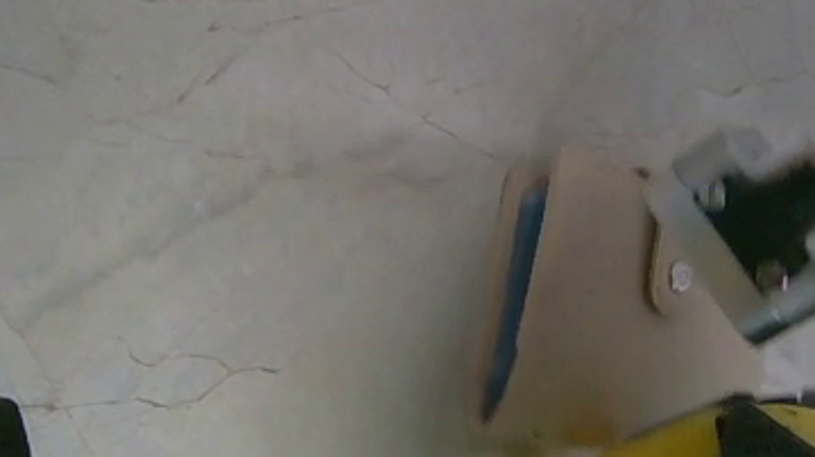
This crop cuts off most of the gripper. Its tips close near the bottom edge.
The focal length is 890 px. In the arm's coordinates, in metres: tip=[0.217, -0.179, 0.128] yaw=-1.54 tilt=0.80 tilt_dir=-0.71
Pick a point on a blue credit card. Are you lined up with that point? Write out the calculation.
Blue credit card: pixel (510, 288)
Spot straight below the gripper: (63, 335)
Error right in the image ≈ 0.122 m
Error up in the image ≈ 0.003 m
Image right, in the arm's axes = (cos(yaw), sin(yaw)) = (cos(-1.54), sin(-1.54)) = (0.031, -1.000)
Image up, in the arm's axes = (-sin(yaw), cos(yaw)) = (1.000, 0.031)
Move = error right · image right + error up · image up = 0.122 · (0.031, -1.000) + 0.003 · (1.000, 0.031) = (0.007, -0.122) m
Goal = tip + move = (0.217, -0.179) + (0.007, -0.122) = (0.224, -0.301) m
Length of the move = √(0.007² + (-0.122)²) = 0.122 m
Lined up (within 0.02 m)? 0.122 ≥ 0.02, so no
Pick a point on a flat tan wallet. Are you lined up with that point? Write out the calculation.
Flat tan wallet: pixel (596, 306)
Spot straight below the gripper: (63, 335)
Error right in the image ≈ 0.151 m
Error up in the image ≈ -0.004 m
Image right, in the arm's axes = (cos(yaw), sin(yaw)) = (cos(-1.54), sin(-1.54)) = (0.031, -1.000)
Image up, in the arm's axes = (-sin(yaw), cos(yaw)) = (1.000, 0.031)
Move = error right · image right + error up · image up = 0.151 · (0.031, -1.000) + (-0.004) · (1.000, 0.031) = (0.001, -0.151) m
Goal = tip + move = (0.217, -0.179) + (0.001, -0.151) = (0.218, -0.330) m
Length of the move = √(0.001² + (-0.151)²) = 0.151 m
Lined up (within 0.02 m)? 0.151 ≥ 0.02, so no
